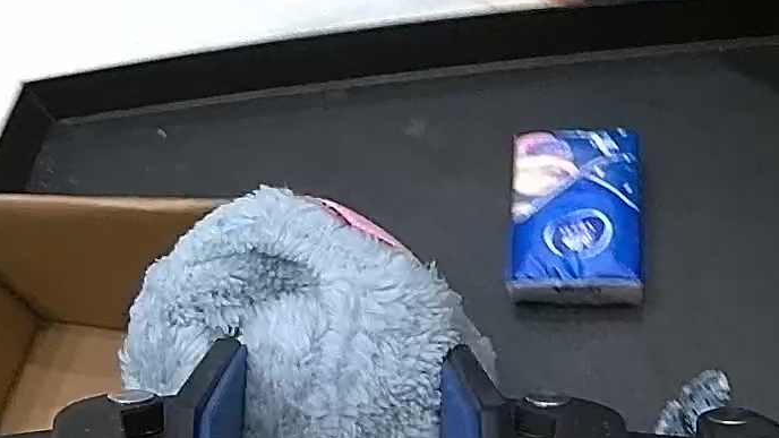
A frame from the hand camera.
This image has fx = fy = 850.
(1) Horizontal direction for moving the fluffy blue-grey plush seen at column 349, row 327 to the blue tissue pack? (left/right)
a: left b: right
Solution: b
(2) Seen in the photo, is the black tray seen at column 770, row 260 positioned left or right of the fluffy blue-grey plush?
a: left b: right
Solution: b
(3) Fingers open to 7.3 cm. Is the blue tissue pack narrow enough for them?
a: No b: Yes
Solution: b
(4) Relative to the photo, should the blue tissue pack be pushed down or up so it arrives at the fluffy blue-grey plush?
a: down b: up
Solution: a
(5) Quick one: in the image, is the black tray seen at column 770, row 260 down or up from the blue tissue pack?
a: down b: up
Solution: a
